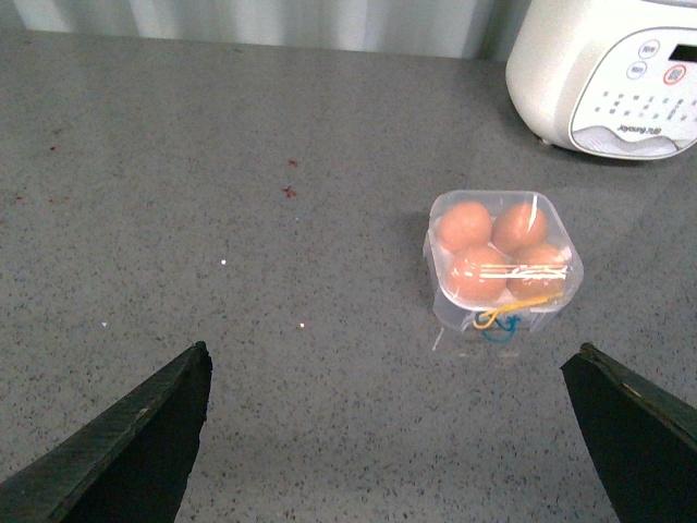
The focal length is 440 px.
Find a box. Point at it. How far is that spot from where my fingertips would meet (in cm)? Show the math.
Where the fingertips would meet: at (386, 359), depth ≈ 10.2 cm
Box: at (528, 275), depth ≈ 30.1 cm
Forward = object depth − fingertip depth = 30.1 − 10.2 = 19.9 cm
Right of the fingertips ≈ 11.7 cm
Down from the fingertips ≈ -1.6 cm
Straight-line distance = √(forward² + right² + down²) = √(19.9² + 11.7² + (-1.6)²) = 23.1 cm
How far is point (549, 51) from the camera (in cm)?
45.5
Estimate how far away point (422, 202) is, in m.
0.43
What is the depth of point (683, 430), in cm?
7.0
